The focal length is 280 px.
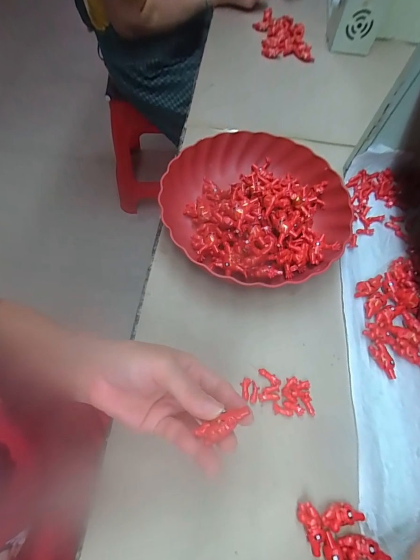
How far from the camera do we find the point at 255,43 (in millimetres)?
549

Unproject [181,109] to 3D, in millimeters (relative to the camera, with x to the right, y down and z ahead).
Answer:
(-80, -469, 785)

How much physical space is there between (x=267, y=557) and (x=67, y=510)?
18.3 centimetres

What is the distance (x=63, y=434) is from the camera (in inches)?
10.48

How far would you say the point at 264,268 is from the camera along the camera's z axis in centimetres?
34.4

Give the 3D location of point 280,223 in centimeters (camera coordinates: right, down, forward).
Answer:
(8.5, -6.9, 34.2)

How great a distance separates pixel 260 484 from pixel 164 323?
192 millimetres

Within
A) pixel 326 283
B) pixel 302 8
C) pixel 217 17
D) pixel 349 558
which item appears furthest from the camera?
pixel 302 8

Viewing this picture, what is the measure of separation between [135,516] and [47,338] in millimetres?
187

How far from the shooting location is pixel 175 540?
25.9 centimetres

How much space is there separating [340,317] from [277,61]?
1.754 feet

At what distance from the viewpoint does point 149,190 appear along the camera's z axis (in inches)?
45.31

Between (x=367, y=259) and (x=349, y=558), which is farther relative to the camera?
(x=367, y=259)

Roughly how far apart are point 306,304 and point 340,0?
0.596m

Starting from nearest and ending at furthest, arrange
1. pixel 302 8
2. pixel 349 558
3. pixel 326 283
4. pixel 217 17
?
pixel 349 558
pixel 326 283
pixel 217 17
pixel 302 8

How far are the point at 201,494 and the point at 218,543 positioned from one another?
39 millimetres

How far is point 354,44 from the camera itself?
0.572 m

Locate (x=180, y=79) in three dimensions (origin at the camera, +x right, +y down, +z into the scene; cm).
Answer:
(-7.6, -52.3, 74.1)

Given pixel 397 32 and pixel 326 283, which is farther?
pixel 397 32

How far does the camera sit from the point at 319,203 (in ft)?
1.307

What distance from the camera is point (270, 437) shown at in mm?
292

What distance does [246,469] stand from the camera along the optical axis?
0.923 ft

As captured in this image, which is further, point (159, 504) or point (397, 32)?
point (397, 32)
